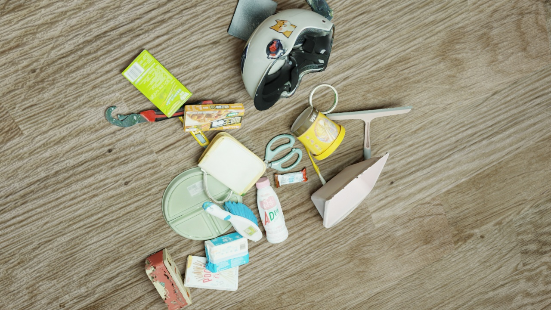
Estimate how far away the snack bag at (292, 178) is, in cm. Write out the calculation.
Opposite edges: (274, 181), (306, 174)
Actual span ≈ 9.6 cm
Span in the image = √((306 − 274)² + (181 − 174)²) = 33 px
Focal length ≈ 390 px
Distance from the camera = focal length × actual span ÷ span in the image = 390 × 9.6 ÷ 33 = 113.5 cm
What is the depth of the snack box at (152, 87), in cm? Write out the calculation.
Opposite edges: (132, 61), (181, 106)
Actual span ≈ 16.6 cm
Span in the image = √((181 − 132)² + (106 − 61)²) = 67 px
Distance from the camera = focal length × actual span ÷ span in the image = 390 × 16.6 ÷ 67 = 96.6 cm
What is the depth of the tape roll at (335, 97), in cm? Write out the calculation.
Opposite edges: (323, 83), (323, 114)
Actual span ≈ 8.8 cm
Span in the image = 114 − 83 = 31 px
Distance from the camera = focal length × actual span ÷ span in the image = 390 × 8.8 ÷ 31 = 110.7 cm
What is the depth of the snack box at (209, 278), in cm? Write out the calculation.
Opposite edges: (185, 270), (238, 276)
Actual span ≈ 15.8 cm
Span in the image = √((238 − 185)² + (276 − 270)²) = 53 px
Distance from the camera = focal length × actual span ÷ span in the image = 390 × 15.8 ÷ 53 = 116.3 cm
